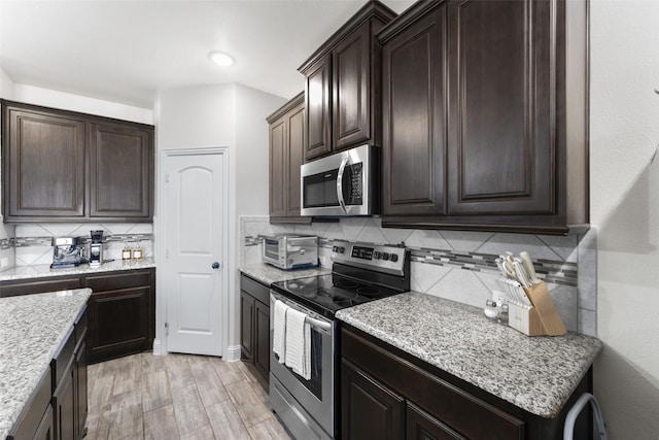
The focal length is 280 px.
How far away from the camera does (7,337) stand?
3.52 feet

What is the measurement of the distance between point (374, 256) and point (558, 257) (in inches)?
39.8

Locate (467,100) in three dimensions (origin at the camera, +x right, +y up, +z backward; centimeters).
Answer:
(58, 50, -116)

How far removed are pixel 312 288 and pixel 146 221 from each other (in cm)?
237

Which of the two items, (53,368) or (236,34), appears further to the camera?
(236,34)

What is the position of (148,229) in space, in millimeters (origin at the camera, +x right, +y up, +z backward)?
(-2204, -113, -3387)

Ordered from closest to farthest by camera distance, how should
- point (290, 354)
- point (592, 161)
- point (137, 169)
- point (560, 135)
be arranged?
point (560, 135), point (592, 161), point (290, 354), point (137, 169)

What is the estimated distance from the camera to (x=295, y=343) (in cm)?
164

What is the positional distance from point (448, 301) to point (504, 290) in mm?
304

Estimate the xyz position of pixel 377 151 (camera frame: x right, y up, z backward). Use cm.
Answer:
(28, 39, -160)

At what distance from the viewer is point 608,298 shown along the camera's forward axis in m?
1.08

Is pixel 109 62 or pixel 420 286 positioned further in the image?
pixel 109 62

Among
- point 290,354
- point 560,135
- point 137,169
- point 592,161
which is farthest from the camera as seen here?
point 137,169

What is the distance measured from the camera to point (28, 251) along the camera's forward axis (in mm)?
2840

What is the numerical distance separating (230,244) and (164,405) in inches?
53.7

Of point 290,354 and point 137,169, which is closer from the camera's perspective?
point 290,354

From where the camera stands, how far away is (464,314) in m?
1.34

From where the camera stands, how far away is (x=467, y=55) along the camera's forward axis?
116cm

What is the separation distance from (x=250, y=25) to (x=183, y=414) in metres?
2.79

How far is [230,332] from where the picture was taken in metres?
2.76

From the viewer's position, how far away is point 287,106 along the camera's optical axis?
99.7 inches

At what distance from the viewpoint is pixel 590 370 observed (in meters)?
1.11

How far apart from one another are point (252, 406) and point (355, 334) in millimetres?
1336
